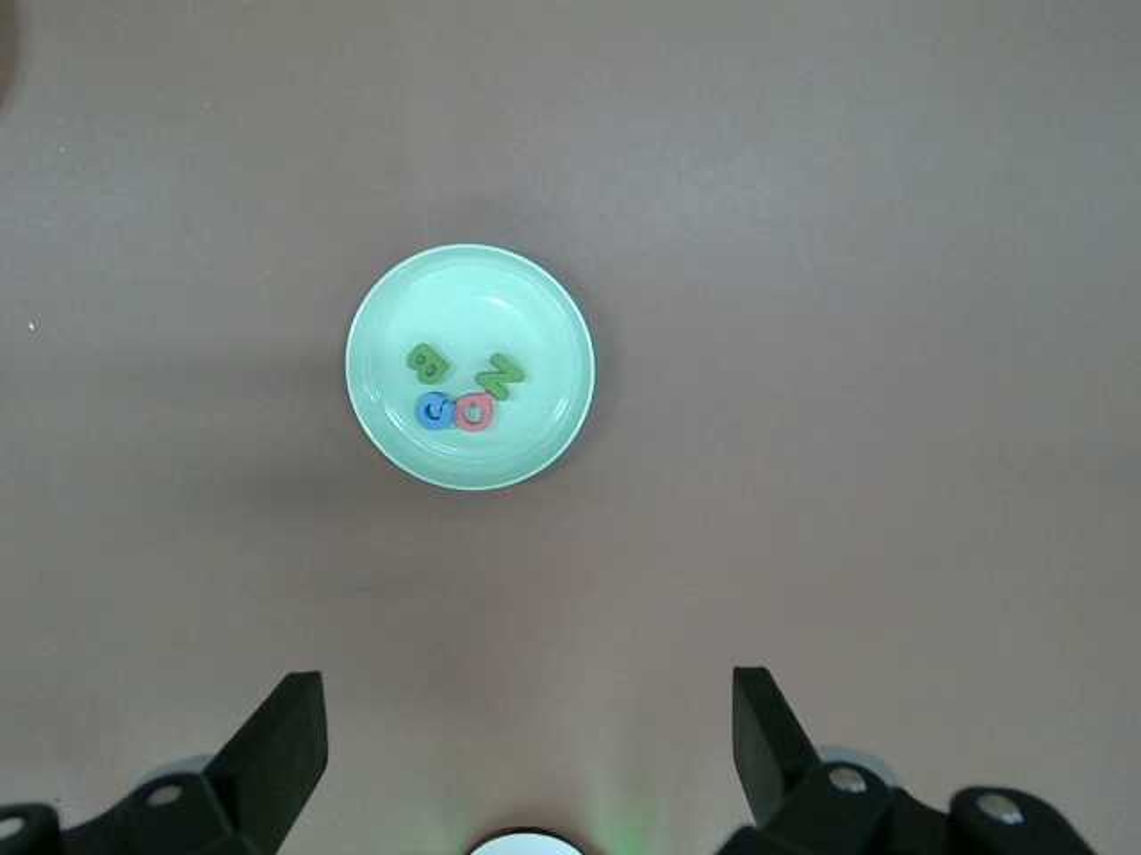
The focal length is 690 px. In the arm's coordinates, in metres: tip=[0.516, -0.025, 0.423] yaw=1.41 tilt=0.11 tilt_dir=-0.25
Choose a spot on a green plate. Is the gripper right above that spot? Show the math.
Green plate: at (469, 355)
Going straight down, the gripper lands at: (561, 390)
Gap right in the picture ≈ -0.075 m
Gap up in the picture ≈ 0.029 m
Picture right, in the arm's axes = (cos(yaw), sin(yaw)) = (cos(1.41), sin(1.41)) = (0.160, 0.987)
Picture up, in the arm's axes = (-sin(yaw), cos(yaw)) = (-0.987, 0.160)
Move = gap right × picture right + gap up × picture up = -0.075 × (0.160, 0.987) + 0.029 × (-0.987, 0.160) = (-0.041, -0.069) m
Target = tip + move = (0.516, -0.025) + (-0.041, -0.069) = (0.475, -0.094) m
Distance to move = √((-0.041)² + (-0.069)²) = 0.080 m
Lined up (within 0.02 m)? 0.080 ≥ 0.02, so no
